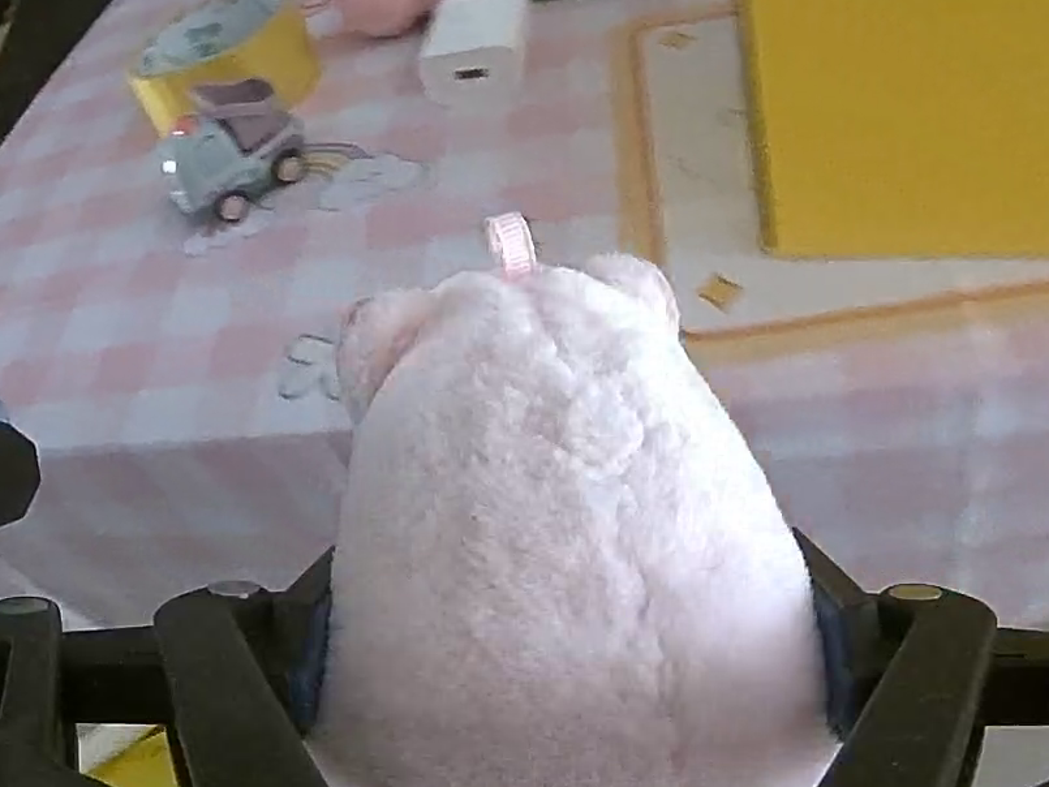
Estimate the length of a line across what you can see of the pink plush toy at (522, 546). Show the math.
Real span ≈ 5.0 cm
Opposite edges: (337, 544), (798, 551)
Span in the image = √((798 - 337)² + (551 - 544)²) = 461 px
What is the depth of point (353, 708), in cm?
8.8
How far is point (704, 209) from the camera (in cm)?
33.5
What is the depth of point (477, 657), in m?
0.088
